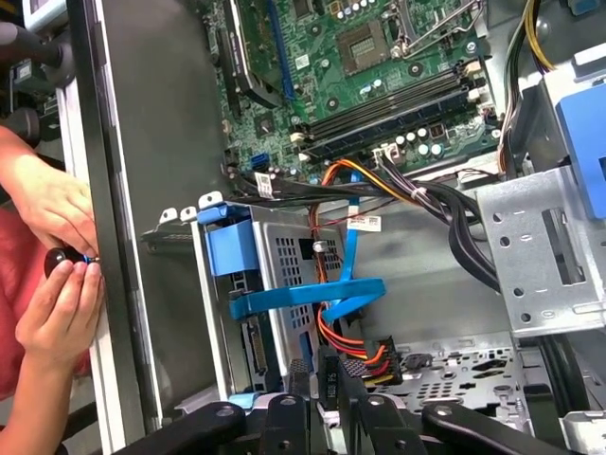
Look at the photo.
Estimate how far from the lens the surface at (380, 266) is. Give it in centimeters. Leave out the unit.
34
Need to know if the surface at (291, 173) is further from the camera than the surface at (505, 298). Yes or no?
Yes.
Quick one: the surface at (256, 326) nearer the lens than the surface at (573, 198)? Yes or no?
No.
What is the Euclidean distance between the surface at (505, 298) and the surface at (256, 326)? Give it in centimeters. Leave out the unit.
13
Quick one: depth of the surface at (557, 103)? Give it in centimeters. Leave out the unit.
14
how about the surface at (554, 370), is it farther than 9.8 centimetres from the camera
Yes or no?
Yes.
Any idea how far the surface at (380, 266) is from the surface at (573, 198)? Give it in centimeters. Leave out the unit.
21
